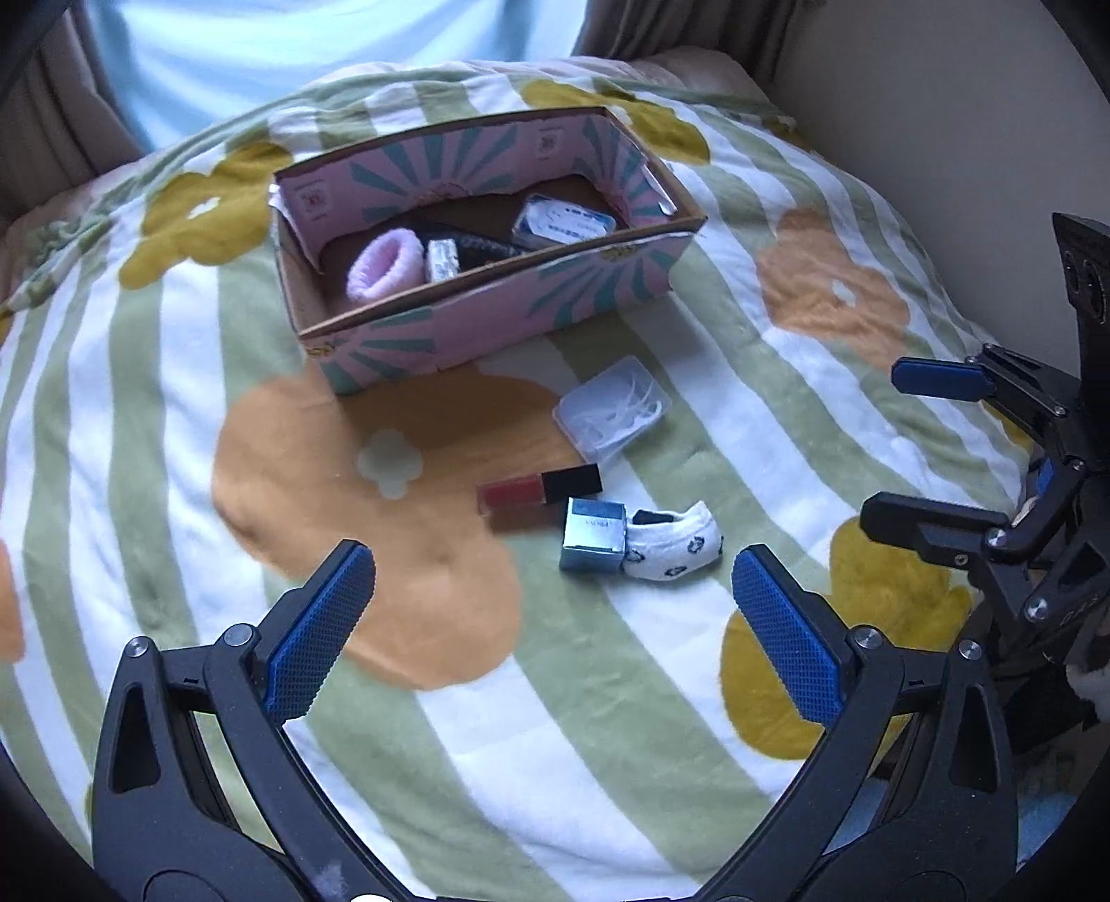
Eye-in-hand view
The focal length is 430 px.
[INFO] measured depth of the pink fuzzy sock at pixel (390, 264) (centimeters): 28
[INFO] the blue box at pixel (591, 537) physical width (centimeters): 3
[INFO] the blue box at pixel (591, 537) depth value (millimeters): 234
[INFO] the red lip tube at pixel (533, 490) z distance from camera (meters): 0.26
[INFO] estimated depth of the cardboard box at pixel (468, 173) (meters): 0.32
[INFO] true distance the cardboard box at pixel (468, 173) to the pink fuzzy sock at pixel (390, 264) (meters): 0.12
